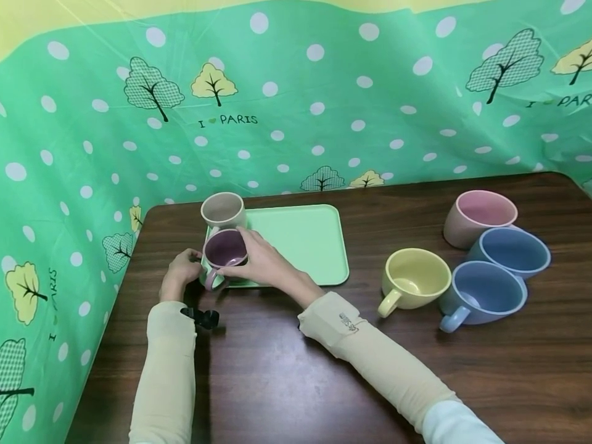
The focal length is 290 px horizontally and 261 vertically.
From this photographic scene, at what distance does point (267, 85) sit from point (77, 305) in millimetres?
505

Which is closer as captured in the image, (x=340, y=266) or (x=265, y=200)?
(x=340, y=266)

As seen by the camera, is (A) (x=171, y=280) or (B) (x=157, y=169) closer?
(A) (x=171, y=280)

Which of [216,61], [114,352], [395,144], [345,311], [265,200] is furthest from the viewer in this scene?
[265,200]

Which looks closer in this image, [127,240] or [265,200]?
[127,240]

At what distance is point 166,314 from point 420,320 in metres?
0.421

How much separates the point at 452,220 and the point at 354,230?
176 mm

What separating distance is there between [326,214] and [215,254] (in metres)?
0.269

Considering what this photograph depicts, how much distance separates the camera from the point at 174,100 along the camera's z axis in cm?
48.7

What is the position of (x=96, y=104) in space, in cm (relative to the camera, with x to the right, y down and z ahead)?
(-35.5, -23.4, 47.4)

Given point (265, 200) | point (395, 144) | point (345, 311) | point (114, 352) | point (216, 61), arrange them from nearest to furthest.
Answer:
point (345, 311)
point (216, 61)
point (114, 352)
point (395, 144)
point (265, 200)

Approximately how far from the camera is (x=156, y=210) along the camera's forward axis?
2.460 ft

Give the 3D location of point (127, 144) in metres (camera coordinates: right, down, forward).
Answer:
(-0.353, -0.180, 0.565)

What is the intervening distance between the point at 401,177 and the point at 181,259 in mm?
536

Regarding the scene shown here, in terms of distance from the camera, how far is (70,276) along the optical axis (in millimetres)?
410

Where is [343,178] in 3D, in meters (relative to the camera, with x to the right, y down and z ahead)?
(0.109, -0.113, 0.697)

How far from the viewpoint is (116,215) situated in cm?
58.8

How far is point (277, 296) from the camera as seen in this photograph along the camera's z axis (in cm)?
56.5

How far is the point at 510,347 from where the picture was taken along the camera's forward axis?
0.490 m

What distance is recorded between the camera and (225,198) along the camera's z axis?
582 millimetres

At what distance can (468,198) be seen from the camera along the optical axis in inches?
21.90

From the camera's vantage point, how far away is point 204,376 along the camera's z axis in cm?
47.4

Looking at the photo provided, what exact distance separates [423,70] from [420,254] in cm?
29.6
